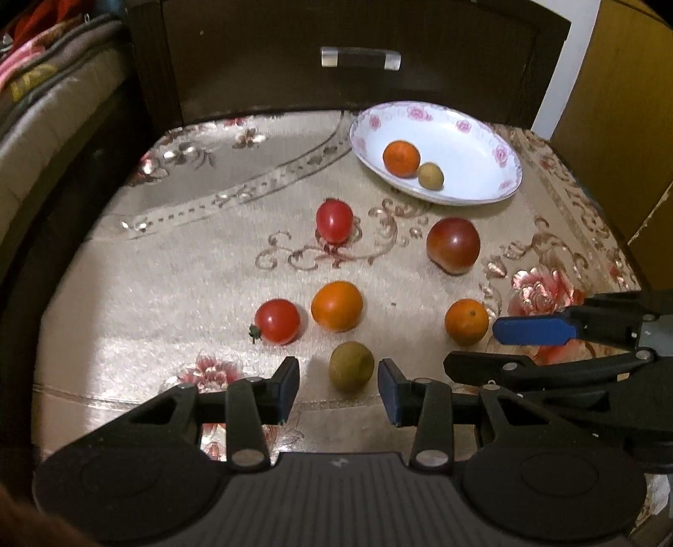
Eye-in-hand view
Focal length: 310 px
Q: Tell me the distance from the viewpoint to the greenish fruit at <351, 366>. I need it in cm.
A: ~17.7cm
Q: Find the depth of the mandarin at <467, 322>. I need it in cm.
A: ~19.5cm
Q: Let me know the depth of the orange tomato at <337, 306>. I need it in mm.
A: ~194mm
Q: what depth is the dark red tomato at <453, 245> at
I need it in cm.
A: ~21.4cm
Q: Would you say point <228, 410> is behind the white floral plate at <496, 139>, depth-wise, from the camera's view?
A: No
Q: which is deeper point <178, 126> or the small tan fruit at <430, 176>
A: Point <178, 126>
